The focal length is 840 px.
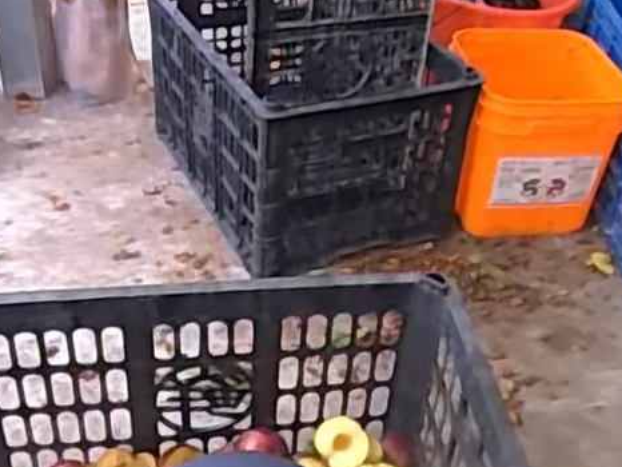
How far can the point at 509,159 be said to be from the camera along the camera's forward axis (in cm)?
122.4

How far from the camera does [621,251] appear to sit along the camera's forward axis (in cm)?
130.1

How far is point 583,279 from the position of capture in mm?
1267

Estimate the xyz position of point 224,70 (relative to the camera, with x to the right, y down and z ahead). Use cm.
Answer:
(-11.8, -22.4, 115.7)

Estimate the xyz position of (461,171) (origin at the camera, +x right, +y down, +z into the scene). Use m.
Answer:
(0.228, -0.094, 1.265)

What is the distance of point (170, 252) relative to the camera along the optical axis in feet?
4.086

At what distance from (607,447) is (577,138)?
0.446 meters

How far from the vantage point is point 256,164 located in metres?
1.125

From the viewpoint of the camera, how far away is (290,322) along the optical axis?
2.708 feet

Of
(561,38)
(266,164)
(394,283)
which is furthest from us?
(561,38)

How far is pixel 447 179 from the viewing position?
128.0cm

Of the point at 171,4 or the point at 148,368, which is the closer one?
the point at 148,368

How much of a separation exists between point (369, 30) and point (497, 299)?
0.427 meters

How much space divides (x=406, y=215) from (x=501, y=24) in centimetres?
39.4

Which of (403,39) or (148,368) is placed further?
(403,39)

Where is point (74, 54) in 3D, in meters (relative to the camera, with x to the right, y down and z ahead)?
(-0.426, -0.324, 1.535)

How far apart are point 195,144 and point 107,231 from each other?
0.191 meters

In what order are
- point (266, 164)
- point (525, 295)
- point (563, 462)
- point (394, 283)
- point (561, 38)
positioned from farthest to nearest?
point (561, 38), point (525, 295), point (266, 164), point (563, 462), point (394, 283)

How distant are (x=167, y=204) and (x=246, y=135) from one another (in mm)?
280

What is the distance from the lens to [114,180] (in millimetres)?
1400

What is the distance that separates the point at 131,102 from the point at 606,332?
934mm

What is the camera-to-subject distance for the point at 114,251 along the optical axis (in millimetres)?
1254

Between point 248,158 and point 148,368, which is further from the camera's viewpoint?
point 248,158
